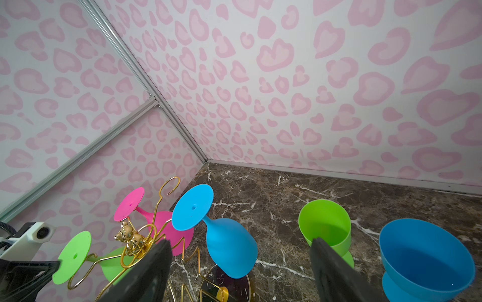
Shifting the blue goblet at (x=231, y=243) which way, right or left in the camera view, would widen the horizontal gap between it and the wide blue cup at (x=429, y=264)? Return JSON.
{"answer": "left"}
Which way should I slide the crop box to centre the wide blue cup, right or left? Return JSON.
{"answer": "right"}
